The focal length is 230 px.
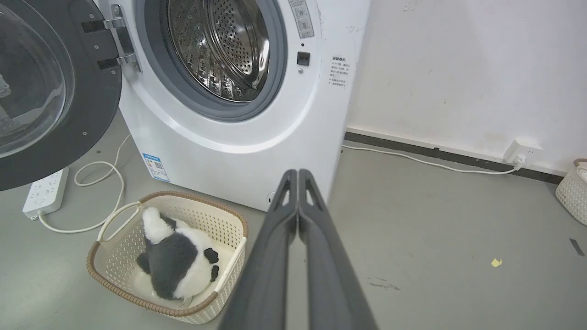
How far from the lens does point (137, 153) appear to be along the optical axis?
93.4 cm

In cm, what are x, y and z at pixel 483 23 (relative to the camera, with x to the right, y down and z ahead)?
(59.0, -43.1, 66.7)

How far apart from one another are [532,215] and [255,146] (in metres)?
0.977

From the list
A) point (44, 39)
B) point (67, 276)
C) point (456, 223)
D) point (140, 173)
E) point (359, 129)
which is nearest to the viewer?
point (44, 39)

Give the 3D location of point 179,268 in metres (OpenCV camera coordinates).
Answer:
(-0.237, 0.221, 0.463)

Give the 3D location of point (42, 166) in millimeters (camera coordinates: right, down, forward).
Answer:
(-535, 9, 455)

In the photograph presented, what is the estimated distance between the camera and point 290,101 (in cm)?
45.7

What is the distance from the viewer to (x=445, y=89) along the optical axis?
0.810 metres

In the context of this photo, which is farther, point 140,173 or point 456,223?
point 140,173

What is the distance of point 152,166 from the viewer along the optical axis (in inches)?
28.84

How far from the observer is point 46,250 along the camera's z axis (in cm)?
59.2

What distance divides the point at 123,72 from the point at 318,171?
1.721 ft

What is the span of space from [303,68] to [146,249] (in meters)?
0.547

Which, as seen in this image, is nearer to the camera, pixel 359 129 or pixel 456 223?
pixel 456 223

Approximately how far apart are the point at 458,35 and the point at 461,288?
75.9 cm

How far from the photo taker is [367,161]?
0.960 meters

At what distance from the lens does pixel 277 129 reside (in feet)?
1.651

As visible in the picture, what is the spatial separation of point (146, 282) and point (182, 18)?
636mm

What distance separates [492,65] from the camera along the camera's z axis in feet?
2.373

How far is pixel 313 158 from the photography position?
0.502 meters

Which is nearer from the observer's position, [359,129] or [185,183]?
[185,183]

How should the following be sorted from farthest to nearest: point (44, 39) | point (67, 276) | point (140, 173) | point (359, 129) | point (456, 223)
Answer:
1. point (359, 129)
2. point (140, 173)
3. point (456, 223)
4. point (67, 276)
5. point (44, 39)

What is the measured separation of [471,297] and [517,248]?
10.38 inches
